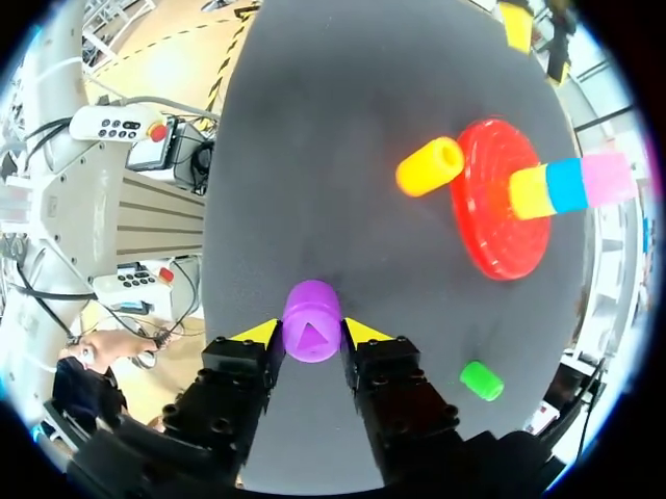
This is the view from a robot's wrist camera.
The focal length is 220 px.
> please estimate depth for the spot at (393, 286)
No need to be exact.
~17 centimetres
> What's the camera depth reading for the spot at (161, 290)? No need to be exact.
~29 centimetres
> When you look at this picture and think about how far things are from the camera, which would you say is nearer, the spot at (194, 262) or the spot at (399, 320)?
the spot at (399, 320)
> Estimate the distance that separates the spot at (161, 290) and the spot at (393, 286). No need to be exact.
~34 centimetres
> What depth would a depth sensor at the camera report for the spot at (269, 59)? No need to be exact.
~16 centimetres
